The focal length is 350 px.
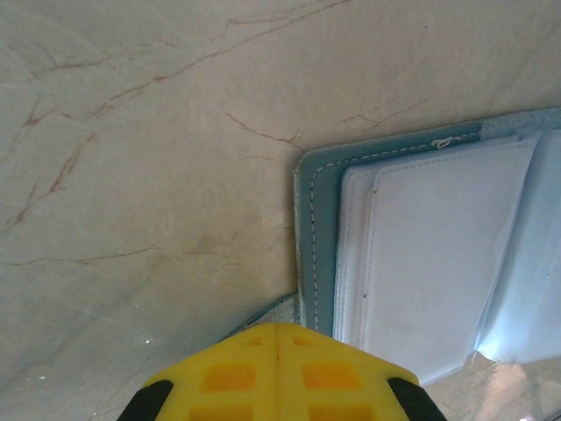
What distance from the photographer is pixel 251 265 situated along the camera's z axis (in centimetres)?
8.9

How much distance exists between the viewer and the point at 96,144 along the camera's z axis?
0.064 meters

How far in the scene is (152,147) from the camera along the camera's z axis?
68 mm

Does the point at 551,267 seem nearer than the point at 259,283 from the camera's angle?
No

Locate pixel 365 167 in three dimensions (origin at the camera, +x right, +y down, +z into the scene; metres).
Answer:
(0.021, -0.010, 0.081)

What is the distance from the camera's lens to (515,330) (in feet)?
0.440

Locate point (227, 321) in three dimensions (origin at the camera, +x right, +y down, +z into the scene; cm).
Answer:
(-1.3, 3.0, 9.3)

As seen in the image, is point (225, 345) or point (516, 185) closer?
point (225, 345)

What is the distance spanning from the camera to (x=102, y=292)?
76 millimetres

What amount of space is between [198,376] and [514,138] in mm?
105

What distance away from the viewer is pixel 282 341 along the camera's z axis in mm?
78

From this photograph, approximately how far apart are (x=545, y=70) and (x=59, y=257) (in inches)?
5.52

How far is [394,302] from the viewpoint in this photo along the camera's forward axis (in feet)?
0.341

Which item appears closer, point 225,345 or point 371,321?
point 225,345

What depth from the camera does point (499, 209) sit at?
105mm

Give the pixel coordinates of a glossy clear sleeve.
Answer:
[526, 298]

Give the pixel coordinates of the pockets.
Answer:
(438,254)

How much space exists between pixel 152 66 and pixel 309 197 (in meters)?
0.043

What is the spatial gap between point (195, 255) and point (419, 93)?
0.070m
